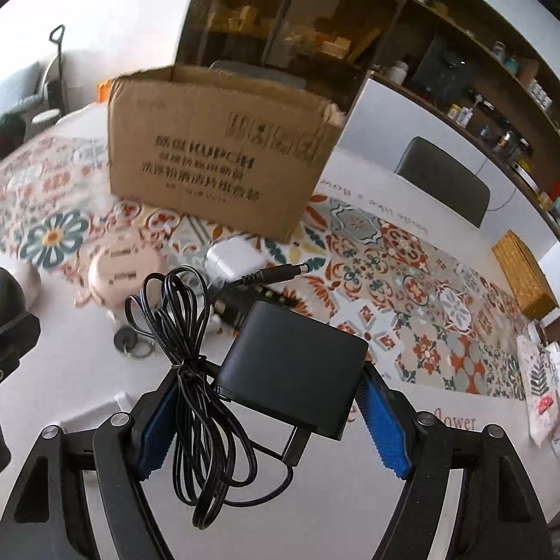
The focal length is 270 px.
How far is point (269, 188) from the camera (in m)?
0.250
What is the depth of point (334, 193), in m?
0.423
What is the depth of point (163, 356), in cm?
19.3
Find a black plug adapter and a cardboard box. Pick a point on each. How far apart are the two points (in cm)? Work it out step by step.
Black plug adapter: pixel (289, 366), depth ~ 9.7 cm
Cardboard box: pixel (224, 148), depth ~ 22.2 cm
Gap in the image plane ~ 17.5 cm
Depth gap = 22.2 - 9.7 = 12.5 cm
Straight-line distance = sqrt(gap in the image plane**2 + depth gap**2) = sqrt(17.5**2 + 12.5**2) = 21.5 cm
